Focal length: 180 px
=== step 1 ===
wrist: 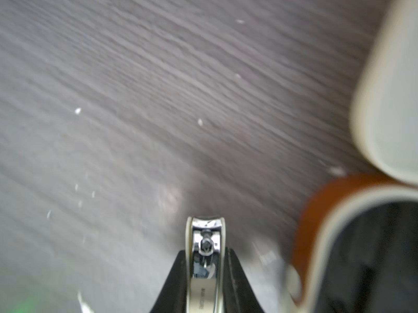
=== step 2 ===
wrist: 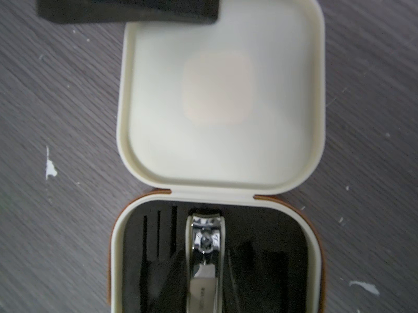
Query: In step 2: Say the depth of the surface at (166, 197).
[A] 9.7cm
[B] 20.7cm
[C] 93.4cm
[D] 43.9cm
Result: [A] 9.7cm
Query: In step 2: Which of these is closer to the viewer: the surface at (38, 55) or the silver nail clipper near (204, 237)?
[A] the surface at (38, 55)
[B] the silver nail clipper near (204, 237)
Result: [B] the silver nail clipper near (204, 237)
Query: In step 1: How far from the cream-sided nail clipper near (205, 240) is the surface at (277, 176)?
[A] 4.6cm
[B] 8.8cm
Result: [A] 4.6cm
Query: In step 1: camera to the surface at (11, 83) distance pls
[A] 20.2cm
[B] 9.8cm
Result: [B] 9.8cm
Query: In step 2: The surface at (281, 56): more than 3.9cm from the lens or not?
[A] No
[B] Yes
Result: [B] Yes
